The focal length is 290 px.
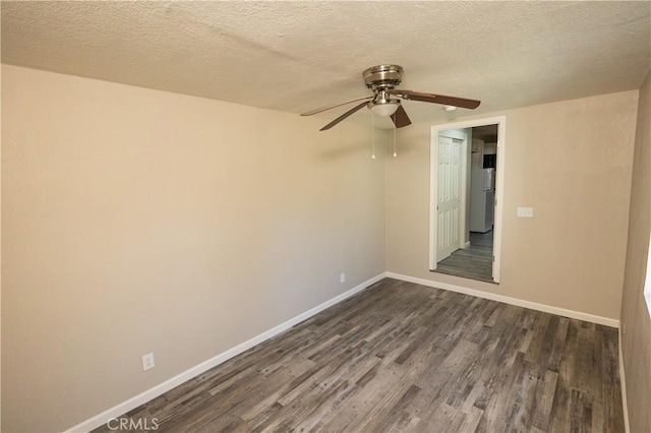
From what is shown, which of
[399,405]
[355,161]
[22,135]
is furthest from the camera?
[355,161]

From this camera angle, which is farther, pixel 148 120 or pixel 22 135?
pixel 148 120

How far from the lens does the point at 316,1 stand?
119 centimetres

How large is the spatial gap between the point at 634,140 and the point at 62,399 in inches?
199

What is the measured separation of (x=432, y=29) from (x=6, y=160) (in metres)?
2.41

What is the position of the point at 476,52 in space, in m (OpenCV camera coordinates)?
(0.90, -0.98, 1.75)

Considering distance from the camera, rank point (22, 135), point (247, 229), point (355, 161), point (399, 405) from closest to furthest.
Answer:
point (22, 135) → point (399, 405) → point (247, 229) → point (355, 161)

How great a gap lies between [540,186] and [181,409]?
4.08 m

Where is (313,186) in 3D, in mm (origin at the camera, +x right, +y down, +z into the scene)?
(-137, -353, 3432)

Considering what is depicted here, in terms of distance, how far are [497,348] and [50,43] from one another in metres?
3.88

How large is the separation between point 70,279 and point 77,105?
1.11 metres

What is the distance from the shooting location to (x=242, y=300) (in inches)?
110

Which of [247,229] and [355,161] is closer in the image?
[247,229]

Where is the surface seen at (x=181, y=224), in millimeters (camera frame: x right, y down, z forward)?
(-1164, 62, 2361)

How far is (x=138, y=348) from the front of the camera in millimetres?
2168

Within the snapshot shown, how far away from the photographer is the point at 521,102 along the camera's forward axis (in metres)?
3.07

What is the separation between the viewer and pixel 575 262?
3.17m

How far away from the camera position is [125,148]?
2.05 metres

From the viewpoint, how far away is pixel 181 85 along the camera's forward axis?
213cm

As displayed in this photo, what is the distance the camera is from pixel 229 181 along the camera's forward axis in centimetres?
265

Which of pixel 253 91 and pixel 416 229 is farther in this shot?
pixel 416 229

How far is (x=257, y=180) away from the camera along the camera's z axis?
9.41 feet

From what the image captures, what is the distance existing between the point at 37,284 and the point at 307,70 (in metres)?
2.14
